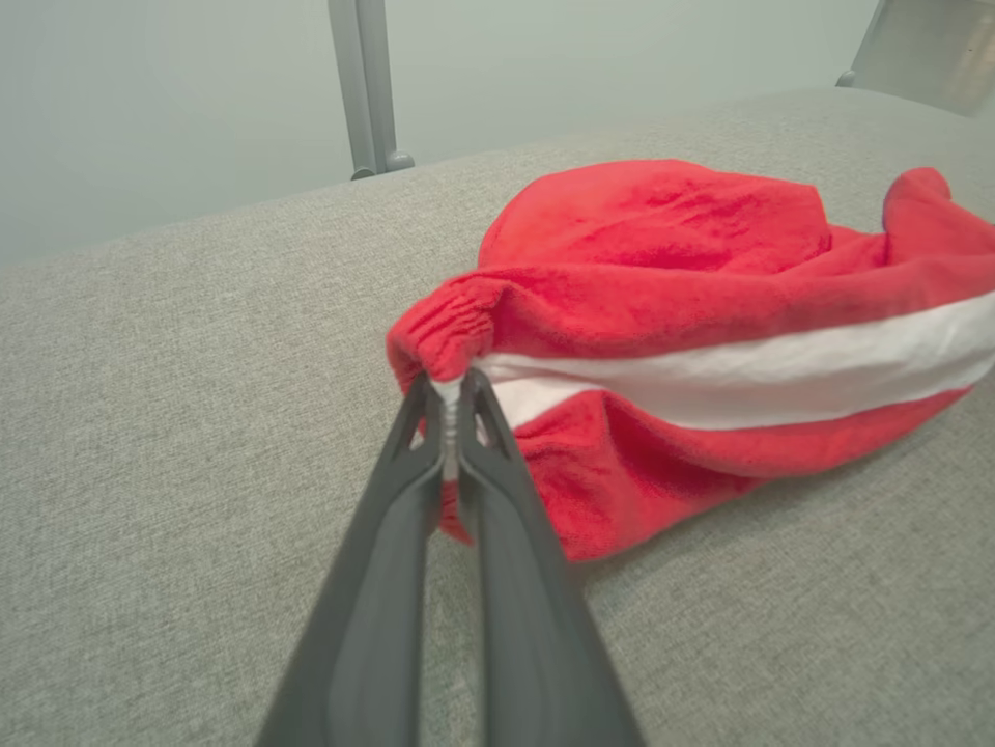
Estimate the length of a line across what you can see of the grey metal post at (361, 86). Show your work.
Physical size ≈ 6.4 cm
Edge pixels: (341, 89), (390, 82)
Apparent size = √((390 − 341)² + (89 − 82)²) = 49 px
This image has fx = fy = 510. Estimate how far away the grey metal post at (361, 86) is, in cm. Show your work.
Depth = focal length × physical size ÷ apparent size = 510 × 6.4 ÷ 49 = 66.6 cm
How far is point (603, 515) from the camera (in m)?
0.115
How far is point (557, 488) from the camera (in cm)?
11.1
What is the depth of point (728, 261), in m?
0.197
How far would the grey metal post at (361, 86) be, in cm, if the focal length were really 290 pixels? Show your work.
Depth = focal length × physical size ÷ apparent size = 290 × 6.4 ÷ 49 = 37.9 cm
